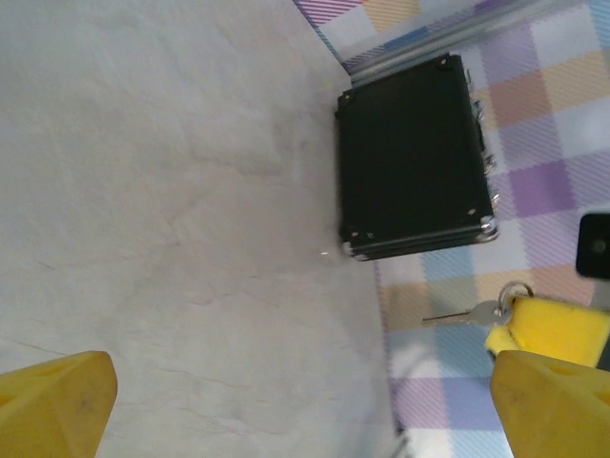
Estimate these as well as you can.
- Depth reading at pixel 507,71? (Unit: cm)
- 69.9 cm.
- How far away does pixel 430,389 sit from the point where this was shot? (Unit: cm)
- 68.0 cm.
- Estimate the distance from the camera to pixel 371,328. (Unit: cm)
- 62.1 cm.
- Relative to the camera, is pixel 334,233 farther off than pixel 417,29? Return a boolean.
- False
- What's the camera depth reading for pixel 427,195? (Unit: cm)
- 50.6 cm.
